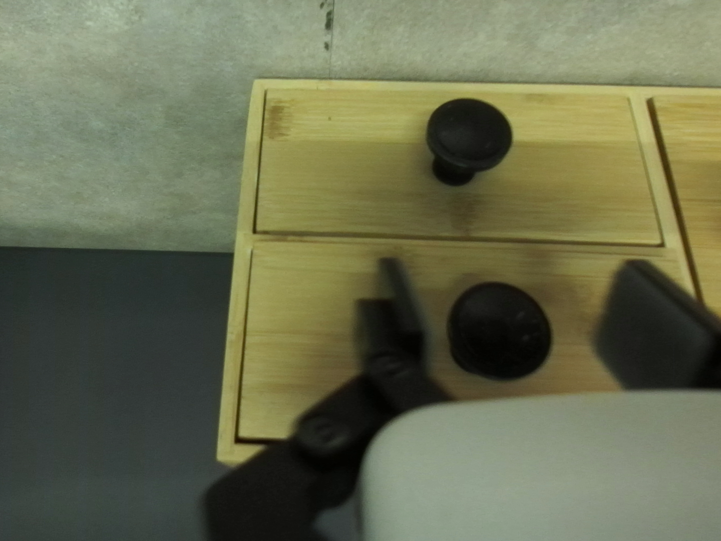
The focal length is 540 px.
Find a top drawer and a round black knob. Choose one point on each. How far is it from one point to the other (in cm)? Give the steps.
Top drawer: at (346, 181), depth ≈ 20.8 cm
Round black knob: at (469, 130), depth ≈ 19.2 cm
Offset across the image ≈ 4.5 cm
Depth offset = 20.8 - 19.2 = 1.6 cm
Total distance = sqrt(offset across the image^2 + depth offset^2) = sqrt(4.5^2 + 1.6^2) = 4.8 cm
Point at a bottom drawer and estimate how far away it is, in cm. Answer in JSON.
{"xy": [313, 277], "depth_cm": 19.3}
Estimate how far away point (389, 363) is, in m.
0.11
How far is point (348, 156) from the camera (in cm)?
21.2
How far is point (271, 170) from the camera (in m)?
0.21
